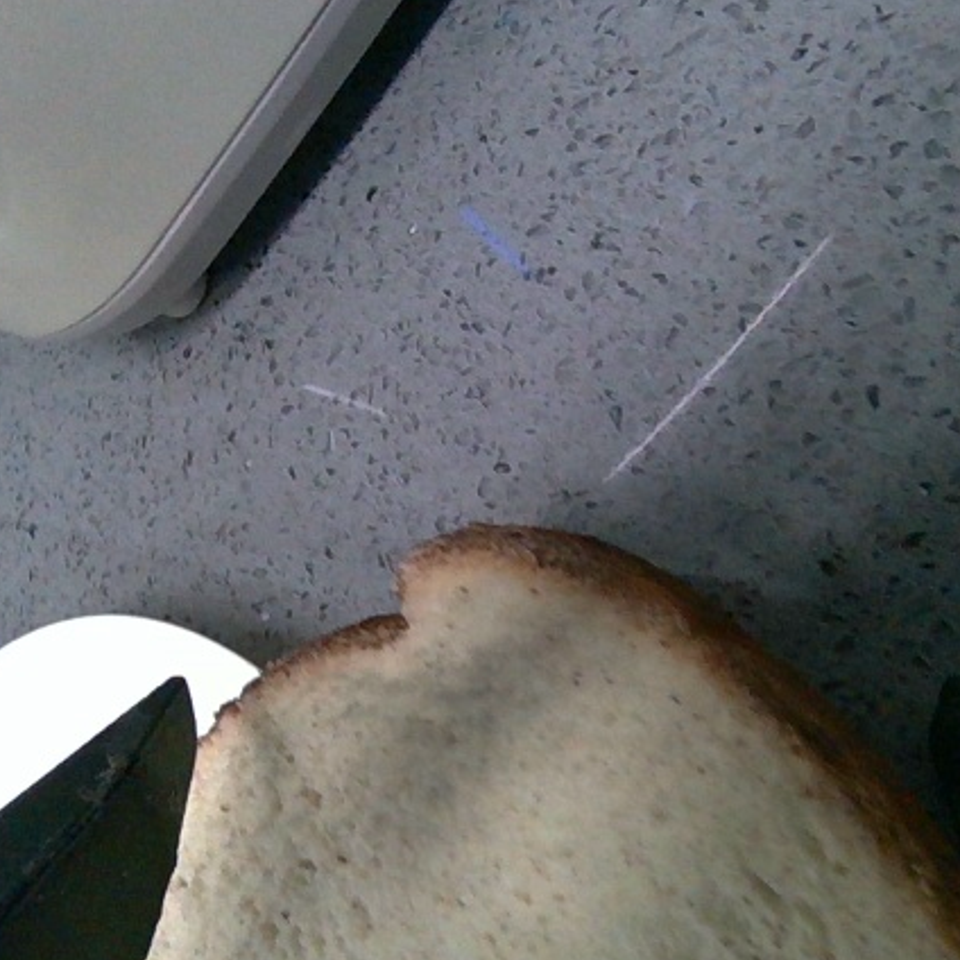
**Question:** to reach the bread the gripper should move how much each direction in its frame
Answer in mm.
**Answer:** 1 mm left; 5 mm down; 9 mm back

